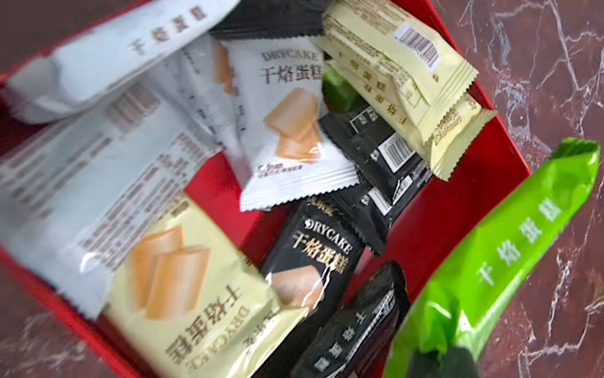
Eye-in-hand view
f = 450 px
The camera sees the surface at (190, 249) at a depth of 8.3 inches.
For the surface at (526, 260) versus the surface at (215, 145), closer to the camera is the surface at (526, 260).
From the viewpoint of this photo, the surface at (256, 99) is 8.3 inches away.
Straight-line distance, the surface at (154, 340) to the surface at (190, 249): 1.2 inches.
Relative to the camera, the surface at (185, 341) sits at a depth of 7.9 inches.
